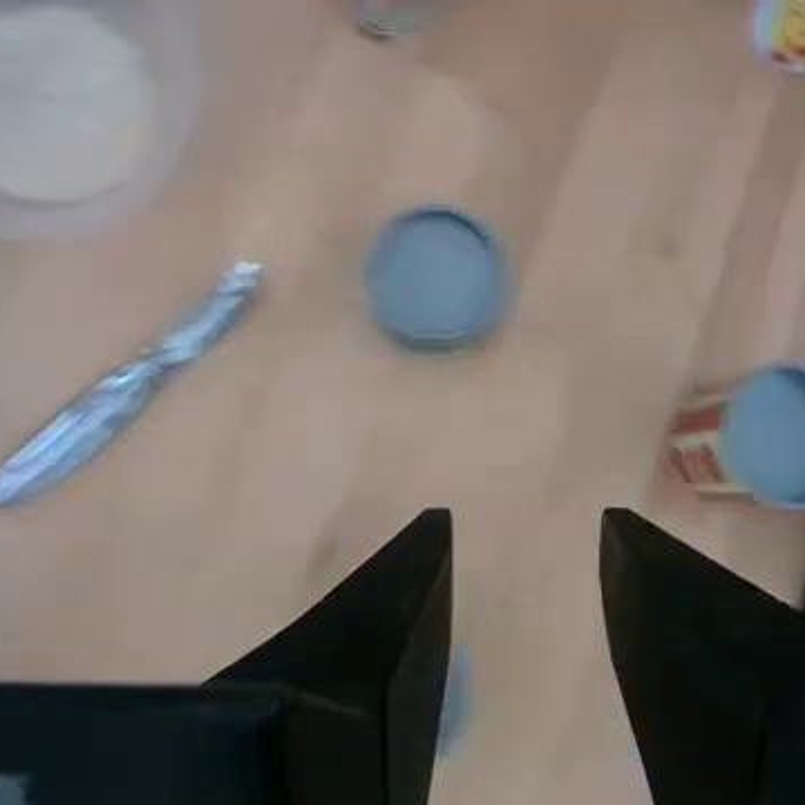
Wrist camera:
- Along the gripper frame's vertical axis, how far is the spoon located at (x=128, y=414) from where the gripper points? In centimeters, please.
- down 6.3 centimeters
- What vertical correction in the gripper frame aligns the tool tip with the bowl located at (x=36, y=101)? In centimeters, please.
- up 7.7 centimeters
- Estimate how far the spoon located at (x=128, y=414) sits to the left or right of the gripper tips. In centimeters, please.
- left 16.5 centimeters
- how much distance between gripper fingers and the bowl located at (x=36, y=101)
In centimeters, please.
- around 35.4 centimeters
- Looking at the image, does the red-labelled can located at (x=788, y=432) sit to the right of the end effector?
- yes
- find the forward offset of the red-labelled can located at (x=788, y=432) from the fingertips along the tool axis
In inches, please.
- around 7.9 inches
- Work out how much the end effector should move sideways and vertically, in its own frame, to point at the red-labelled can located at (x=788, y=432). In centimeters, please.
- right 13.6 centimeters, down 6.4 centimeters
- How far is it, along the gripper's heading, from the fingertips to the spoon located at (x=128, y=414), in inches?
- around 8.7 inches
